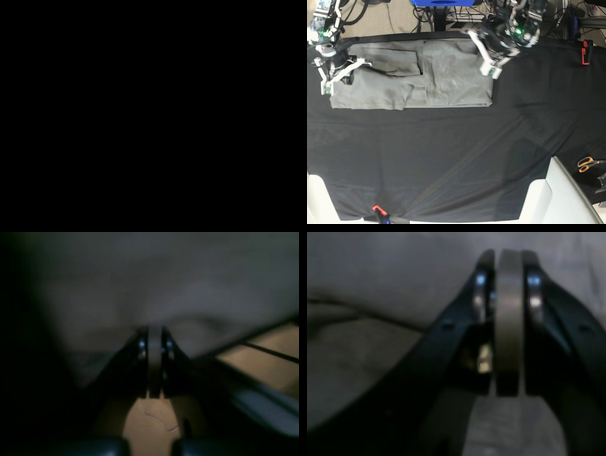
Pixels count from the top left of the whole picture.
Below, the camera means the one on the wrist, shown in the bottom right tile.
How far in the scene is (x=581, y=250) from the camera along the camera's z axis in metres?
0.178

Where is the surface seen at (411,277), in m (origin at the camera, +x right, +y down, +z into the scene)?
(-0.025, -0.038, 0.193)

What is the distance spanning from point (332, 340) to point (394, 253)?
5.9 cm

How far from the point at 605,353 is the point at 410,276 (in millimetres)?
144

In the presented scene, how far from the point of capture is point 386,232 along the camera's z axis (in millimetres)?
195

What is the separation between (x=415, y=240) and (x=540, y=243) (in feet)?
0.238

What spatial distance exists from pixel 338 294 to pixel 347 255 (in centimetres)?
2.3

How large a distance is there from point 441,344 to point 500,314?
0.068ft

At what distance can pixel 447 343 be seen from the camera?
0.076m

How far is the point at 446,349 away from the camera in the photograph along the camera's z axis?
74 mm

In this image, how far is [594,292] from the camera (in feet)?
0.582

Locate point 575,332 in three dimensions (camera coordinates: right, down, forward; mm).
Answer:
(27, -2, 74)

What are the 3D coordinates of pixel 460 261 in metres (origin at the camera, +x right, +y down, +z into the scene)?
(0.003, -0.048, 0.191)

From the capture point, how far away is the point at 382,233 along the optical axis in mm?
196

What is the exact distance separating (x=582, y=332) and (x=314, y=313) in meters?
0.163

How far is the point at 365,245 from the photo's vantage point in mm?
197

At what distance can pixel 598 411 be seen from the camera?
61 mm

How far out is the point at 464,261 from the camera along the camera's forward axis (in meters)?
0.191
